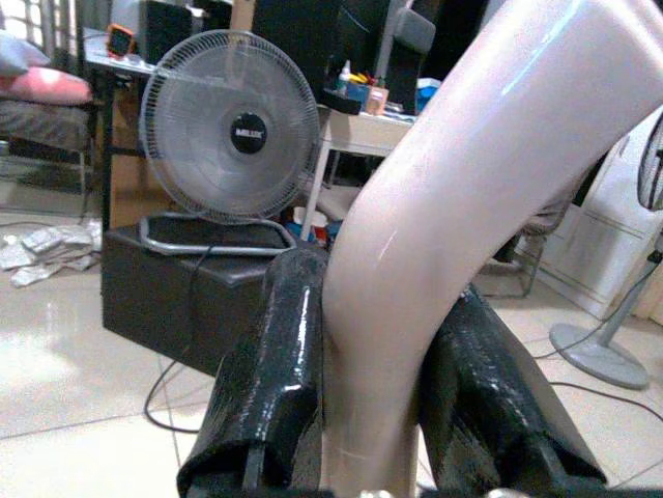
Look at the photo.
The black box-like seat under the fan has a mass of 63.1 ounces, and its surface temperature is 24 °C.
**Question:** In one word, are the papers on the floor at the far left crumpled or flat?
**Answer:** Crumpled

**Question:** Which of pixel (277, 121) and the curved cream dustpan handle at pixel (455, 196) is at the front, depth-wise?
**Answer:** curved cream dustpan handle at pixel (455, 196)

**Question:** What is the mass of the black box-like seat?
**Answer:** 63.1 ounces

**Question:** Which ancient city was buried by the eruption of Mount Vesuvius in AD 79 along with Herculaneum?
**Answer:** Pompeii was buried by the eruption along with Herculaneum.

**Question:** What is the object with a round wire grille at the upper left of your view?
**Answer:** It is an electric fan.

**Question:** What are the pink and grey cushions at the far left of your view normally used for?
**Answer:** Resting or leaning on comfortably

**Question:** Estimate how far from the lens the fan at pixel (231, 129) is. I need it in centimetres.
**Answer:** 92.2

